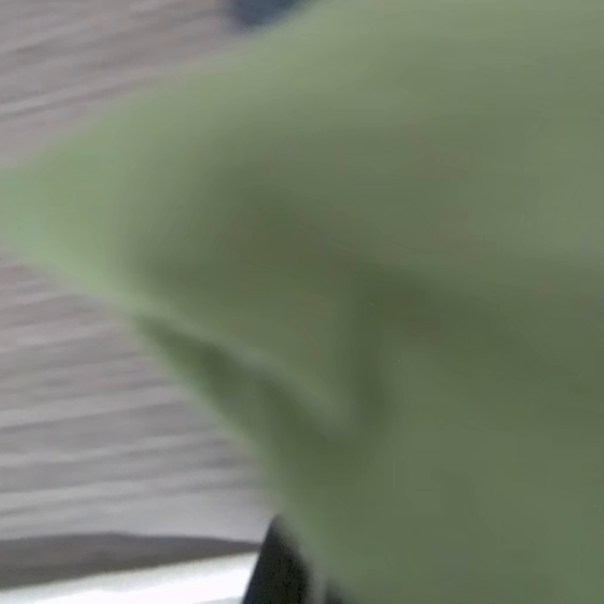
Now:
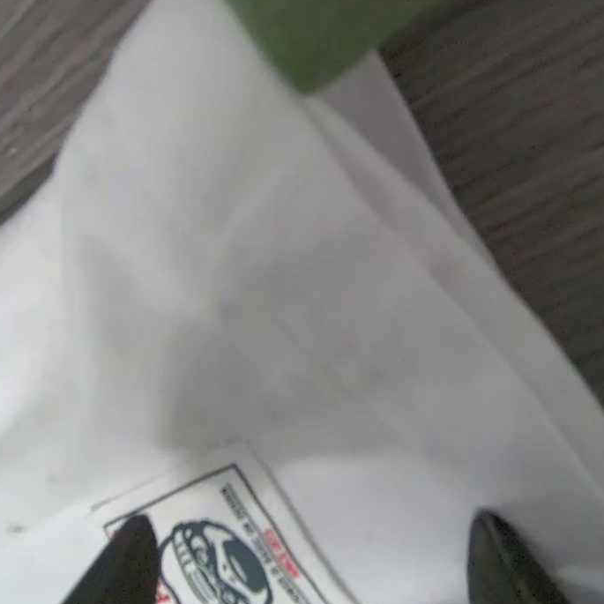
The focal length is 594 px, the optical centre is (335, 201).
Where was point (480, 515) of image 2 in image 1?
moved
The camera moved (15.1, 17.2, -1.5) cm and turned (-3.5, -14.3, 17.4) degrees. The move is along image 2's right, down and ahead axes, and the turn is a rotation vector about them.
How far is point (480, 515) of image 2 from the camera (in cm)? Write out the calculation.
In image 1: it moved, so can't triangulate
Estimated depth ~ 8.7 cm
